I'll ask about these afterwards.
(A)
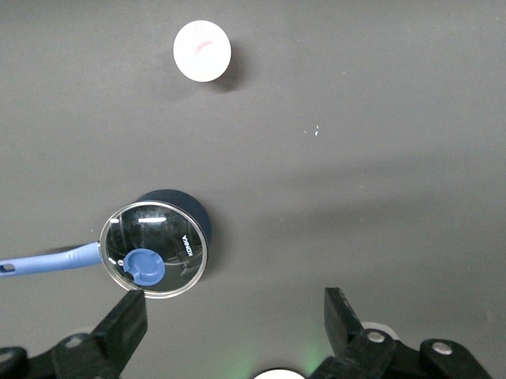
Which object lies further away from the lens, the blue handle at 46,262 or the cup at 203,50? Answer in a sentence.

The blue handle is more distant.

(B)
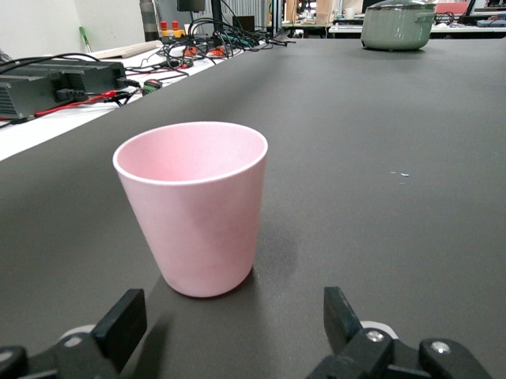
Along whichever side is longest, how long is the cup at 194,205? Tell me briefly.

Roughly 98 millimetres at its longest.

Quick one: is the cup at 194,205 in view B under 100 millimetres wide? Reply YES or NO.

YES

